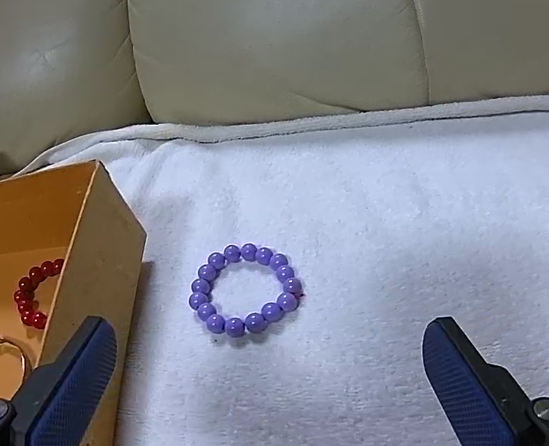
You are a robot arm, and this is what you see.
The depth of the surface at (269, 107) is 326 mm.
Along the depth axis, the surface at (295, 183) lies beyond the surface at (489, 230) by 59 mm.
In the real scene, the surface at (269, 107) and the surface at (403, 38) are separated by 117 mm, point to point.
Between the surface at (460, 19) and the surface at (207, 394), the object deeper in the scene is the surface at (460, 19).
The surface at (96, 2) lies at roughly 347 mm from the camera.
